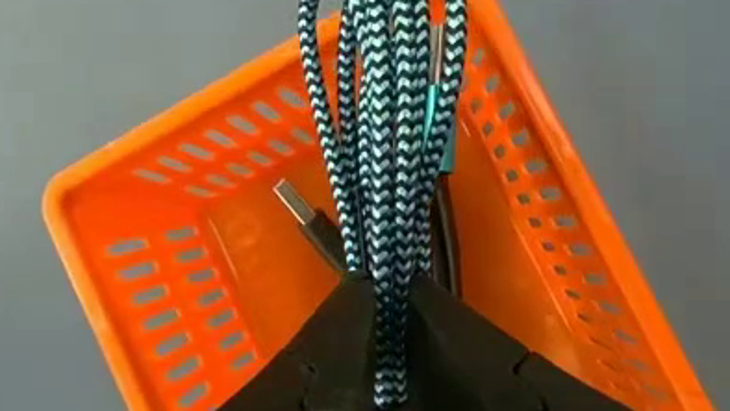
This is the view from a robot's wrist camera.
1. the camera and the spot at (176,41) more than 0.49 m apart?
no
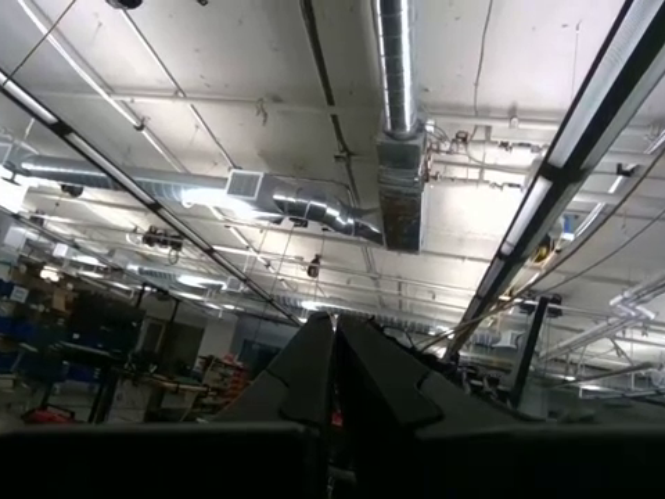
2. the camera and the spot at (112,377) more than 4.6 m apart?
no
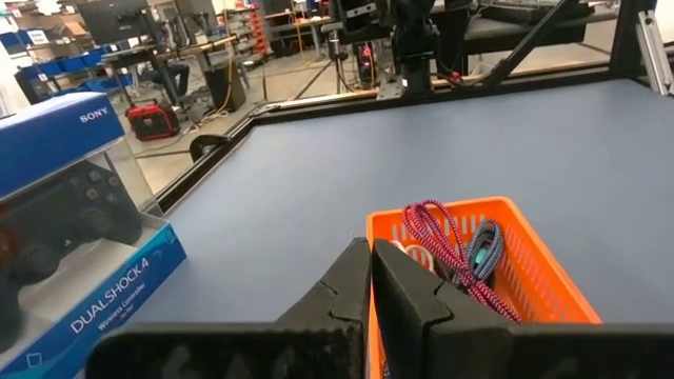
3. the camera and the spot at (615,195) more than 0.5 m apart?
no
